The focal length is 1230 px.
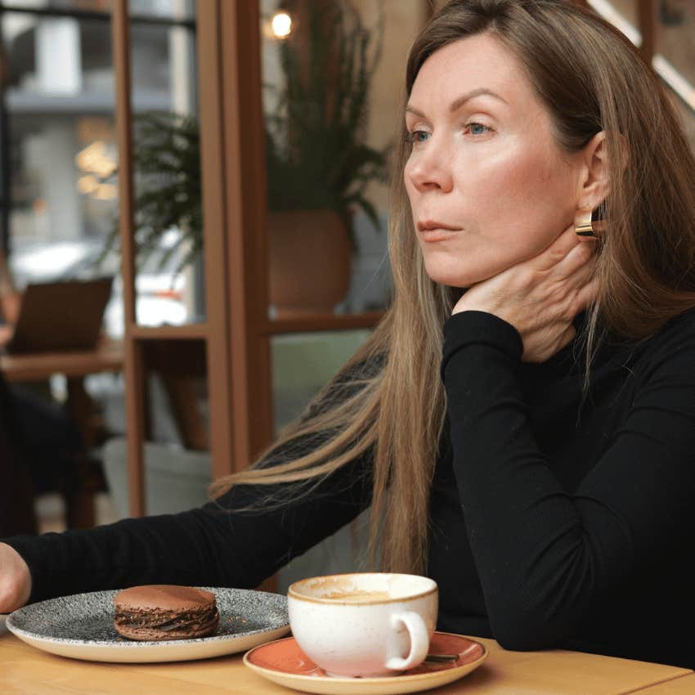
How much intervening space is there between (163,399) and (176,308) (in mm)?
217

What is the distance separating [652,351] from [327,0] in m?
1.43

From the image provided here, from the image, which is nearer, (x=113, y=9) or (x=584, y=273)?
(x=584, y=273)

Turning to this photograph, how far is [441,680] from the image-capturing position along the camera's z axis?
835mm

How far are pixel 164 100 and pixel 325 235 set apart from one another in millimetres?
455

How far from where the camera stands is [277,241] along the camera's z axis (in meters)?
2.36

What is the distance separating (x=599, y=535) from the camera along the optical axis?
105cm

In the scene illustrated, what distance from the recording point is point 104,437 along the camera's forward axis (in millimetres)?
4285

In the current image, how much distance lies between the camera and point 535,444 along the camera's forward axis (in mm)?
1116

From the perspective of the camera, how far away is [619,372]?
1.29 metres

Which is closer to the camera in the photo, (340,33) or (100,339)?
(340,33)

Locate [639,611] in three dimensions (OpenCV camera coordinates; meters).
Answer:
(0.29, 0.26, 1.22)

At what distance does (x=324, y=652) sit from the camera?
0.84 metres

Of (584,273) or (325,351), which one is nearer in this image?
(584,273)

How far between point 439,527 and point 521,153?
42 centimetres

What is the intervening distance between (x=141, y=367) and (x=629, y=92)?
60.5 inches

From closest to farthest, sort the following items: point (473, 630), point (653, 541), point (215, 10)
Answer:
point (653, 541) → point (473, 630) → point (215, 10)

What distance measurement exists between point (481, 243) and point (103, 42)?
8.99m

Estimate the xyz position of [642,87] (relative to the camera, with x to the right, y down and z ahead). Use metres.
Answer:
(0.31, -0.27, 1.28)

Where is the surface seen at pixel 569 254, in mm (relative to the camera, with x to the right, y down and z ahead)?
(234, -98, 1296)

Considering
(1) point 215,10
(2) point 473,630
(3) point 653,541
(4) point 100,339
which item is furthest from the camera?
(4) point 100,339

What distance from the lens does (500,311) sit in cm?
125

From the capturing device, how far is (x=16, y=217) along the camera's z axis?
935 cm
